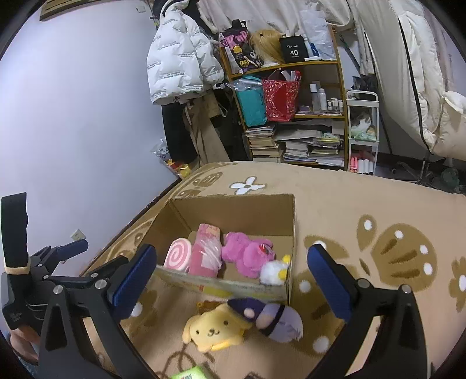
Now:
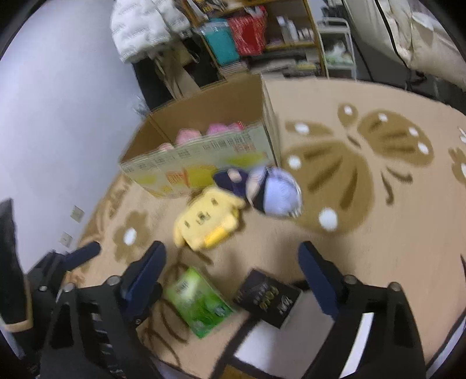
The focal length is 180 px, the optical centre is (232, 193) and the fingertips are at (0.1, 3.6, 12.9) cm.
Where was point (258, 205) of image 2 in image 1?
[263, 332]
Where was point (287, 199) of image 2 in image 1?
[290, 336]
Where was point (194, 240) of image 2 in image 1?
[202, 345]
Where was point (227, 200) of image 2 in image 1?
[237, 323]
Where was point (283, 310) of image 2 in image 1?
out of view
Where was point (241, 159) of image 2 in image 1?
[257, 295]
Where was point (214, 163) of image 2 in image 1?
[231, 291]
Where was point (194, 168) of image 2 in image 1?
[211, 287]
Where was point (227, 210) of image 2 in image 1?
[235, 331]
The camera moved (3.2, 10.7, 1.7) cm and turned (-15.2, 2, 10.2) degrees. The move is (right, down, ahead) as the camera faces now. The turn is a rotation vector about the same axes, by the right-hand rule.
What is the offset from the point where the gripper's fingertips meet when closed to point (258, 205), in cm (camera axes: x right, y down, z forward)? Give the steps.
In image 1: (263, 332)
Lens distortion: too large to triangulate
Estimated depth: about 20.4 cm
Right of the camera = (x - centre x) * depth / focal length = (258 - 232) * 20.4 / 180 = 2.9 cm
Down from the camera = (y - centre y) * depth / focal length = (205 - 193) * 20.4 / 180 = 1.4 cm
Offset = (right, down, depth) - fingertips = (2.9, 1.4, 20.4) - (0.1, 3.6, 12.9) = (2.8, -2.2, 7.5) cm
Between the fingers? no
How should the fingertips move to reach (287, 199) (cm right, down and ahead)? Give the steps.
In image 1: (290, 336)
Lens distortion: too large to triangulate
Estimated depth: about 18.4 cm
Right of the camera: about 5.9 cm
Down from the camera: about 0.6 cm
Offset = (right, down, depth) - fingertips = (5.9, 0.6, 18.4) - (0.1, 3.6, 12.9) = (5.8, -3.0, 5.5) cm
Between the fingers? no
